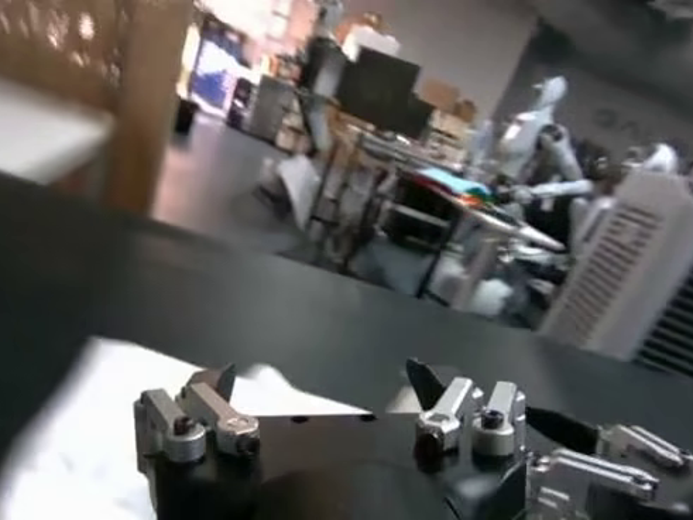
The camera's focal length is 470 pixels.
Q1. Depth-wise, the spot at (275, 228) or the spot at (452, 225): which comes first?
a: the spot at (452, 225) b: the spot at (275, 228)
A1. a

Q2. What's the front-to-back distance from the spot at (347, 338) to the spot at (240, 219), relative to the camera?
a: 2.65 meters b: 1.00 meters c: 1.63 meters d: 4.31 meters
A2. a

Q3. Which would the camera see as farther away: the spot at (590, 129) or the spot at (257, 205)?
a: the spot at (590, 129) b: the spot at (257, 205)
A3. a

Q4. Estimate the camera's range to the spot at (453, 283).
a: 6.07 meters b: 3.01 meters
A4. b

